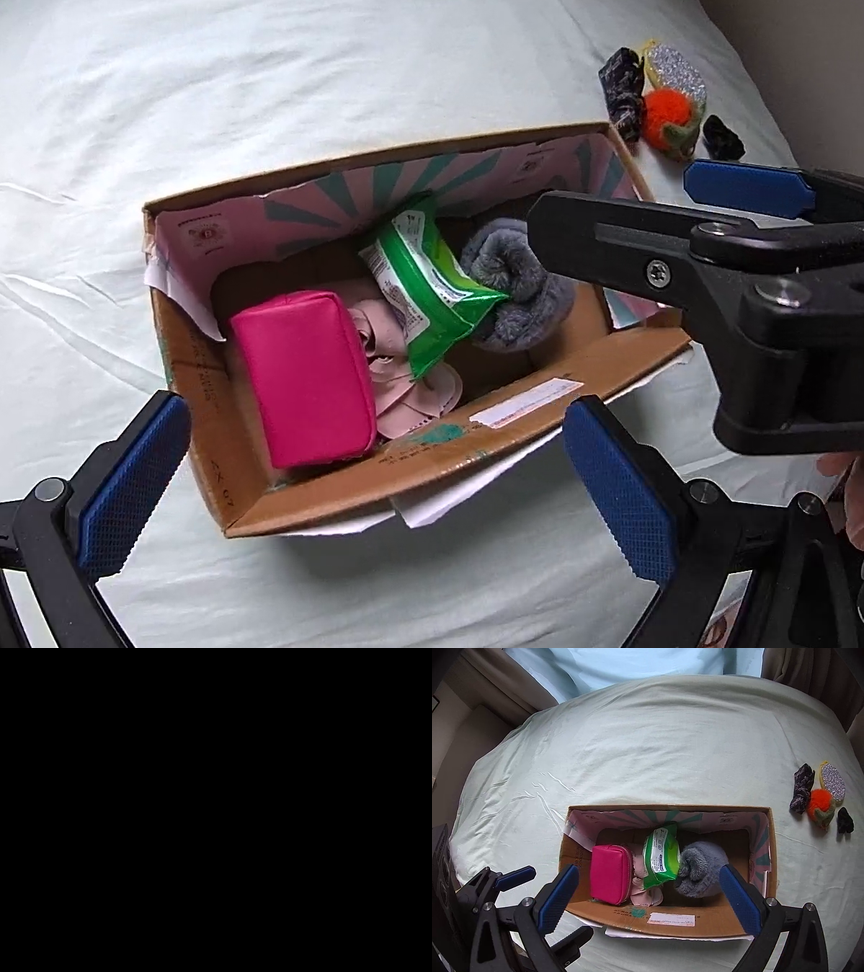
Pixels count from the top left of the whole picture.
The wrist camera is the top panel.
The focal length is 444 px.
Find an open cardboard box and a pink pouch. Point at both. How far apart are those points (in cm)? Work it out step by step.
Open cardboard box: pixel (235, 399), depth ≈ 25.8 cm
Pink pouch: pixel (306, 378), depth ≈ 23.7 cm
Offset in the image plane ≈ 5.4 cm
Depth offset = 25.8 - 23.7 = 2.1 cm
Straight-line distance = √(offset in the image plane² + depth offset²) = √(5.4² + 2.1²) = 5.8 cm
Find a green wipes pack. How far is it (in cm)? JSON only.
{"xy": [426, 291], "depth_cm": 24.9}
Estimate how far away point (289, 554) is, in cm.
24.4
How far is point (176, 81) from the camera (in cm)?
33.3
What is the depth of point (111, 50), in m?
0.33
